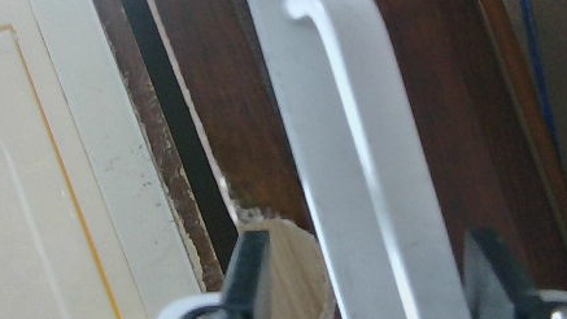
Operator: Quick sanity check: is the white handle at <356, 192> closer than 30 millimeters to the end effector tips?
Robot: yes
